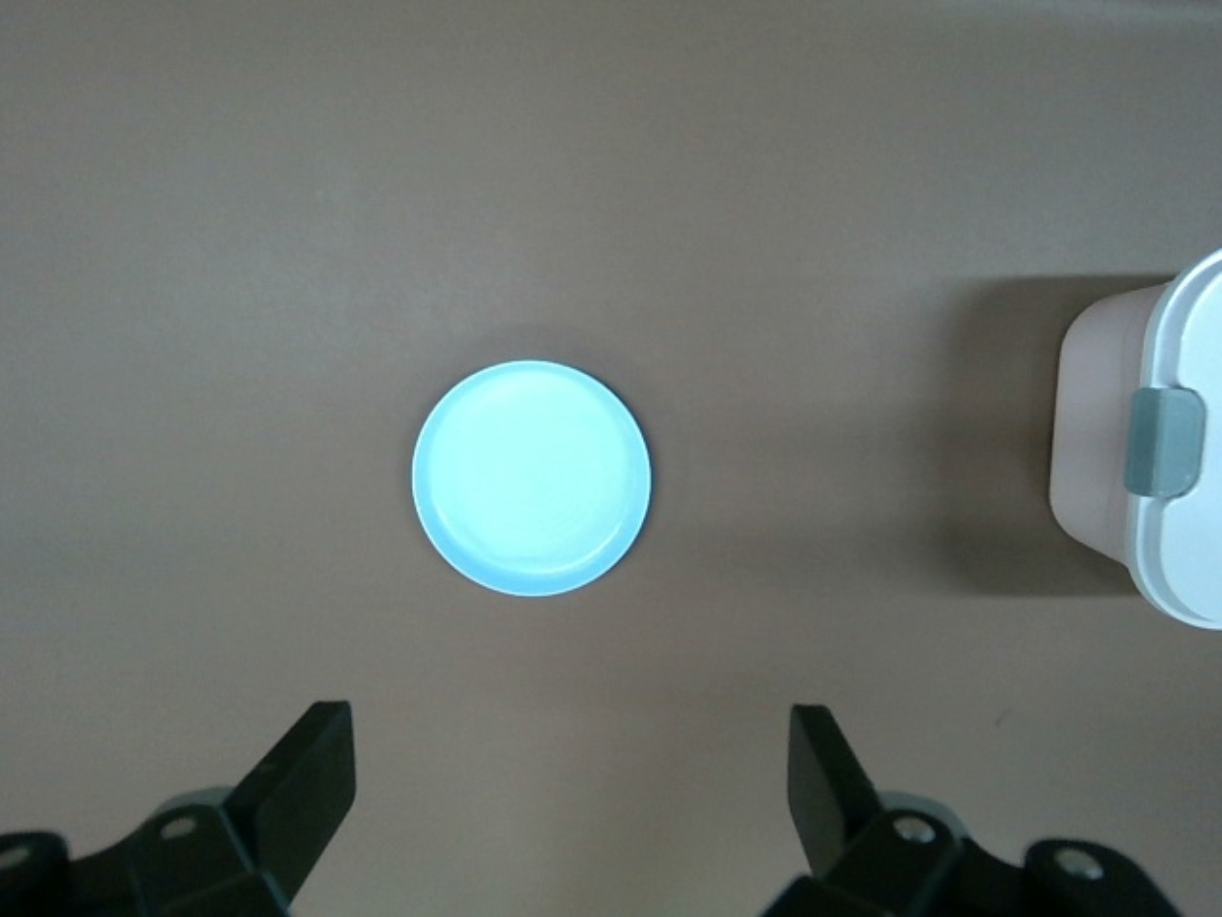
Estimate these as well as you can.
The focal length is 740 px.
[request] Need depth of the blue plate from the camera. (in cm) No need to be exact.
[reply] 59
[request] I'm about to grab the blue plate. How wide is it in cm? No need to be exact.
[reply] 19
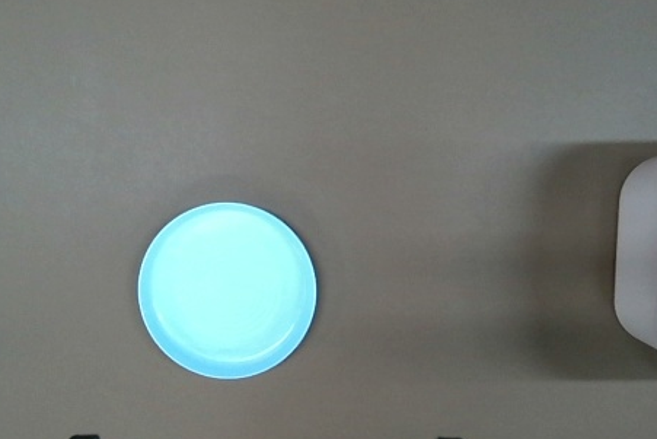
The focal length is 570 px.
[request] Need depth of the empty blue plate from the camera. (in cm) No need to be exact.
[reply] 60
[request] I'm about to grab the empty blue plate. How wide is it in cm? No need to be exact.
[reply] 19
